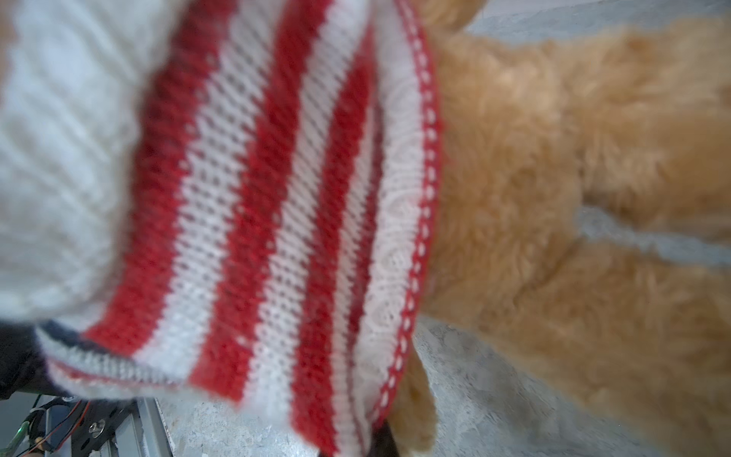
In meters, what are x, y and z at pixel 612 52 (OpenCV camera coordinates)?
(0.062, -0.043, 0.061)

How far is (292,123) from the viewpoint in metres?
0.05

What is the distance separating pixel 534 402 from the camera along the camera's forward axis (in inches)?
6.48

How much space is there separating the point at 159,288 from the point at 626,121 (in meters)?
0.11

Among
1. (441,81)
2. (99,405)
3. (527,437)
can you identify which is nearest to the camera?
(441,81)

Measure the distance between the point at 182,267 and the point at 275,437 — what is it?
22.3cm

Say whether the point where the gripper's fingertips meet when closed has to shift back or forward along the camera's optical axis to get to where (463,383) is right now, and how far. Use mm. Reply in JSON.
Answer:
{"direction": "forward", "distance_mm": 90}

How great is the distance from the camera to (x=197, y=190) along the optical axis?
0.05 m

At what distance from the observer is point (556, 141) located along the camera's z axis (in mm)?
63

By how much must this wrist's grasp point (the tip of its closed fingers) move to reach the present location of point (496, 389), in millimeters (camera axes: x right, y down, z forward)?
(100, 42, 81)

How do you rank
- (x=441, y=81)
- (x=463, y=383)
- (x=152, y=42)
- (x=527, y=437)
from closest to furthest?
1. (x=152, y=42)
2. (x=441, y=81)
3. (x=527, y=437)
4. (x=463, y=383)

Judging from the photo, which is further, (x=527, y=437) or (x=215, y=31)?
(x=527, y=437)

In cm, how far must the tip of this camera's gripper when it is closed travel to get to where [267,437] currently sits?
17.5

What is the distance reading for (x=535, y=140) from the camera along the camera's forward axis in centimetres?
6.3

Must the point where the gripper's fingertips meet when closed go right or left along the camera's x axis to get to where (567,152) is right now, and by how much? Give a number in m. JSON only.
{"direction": "right", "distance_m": 0.055}

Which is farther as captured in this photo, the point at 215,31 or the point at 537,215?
the point at 537,215

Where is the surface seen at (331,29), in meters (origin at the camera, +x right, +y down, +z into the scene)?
(-0.004, -0.041, 0.052)

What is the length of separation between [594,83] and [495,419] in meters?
0.18

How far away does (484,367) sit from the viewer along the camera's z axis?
0.18 meters

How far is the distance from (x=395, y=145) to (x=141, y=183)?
0.168 feet

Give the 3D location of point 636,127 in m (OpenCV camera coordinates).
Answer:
(0.066, -0.026, 0.060)

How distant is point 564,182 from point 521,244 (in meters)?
0.02

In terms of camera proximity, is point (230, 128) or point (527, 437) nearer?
point (230, 128)

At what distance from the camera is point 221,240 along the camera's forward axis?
51 mm

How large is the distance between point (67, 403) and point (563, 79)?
1.829 feet

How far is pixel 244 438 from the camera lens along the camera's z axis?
0.738 feet

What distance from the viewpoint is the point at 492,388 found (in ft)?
0.58
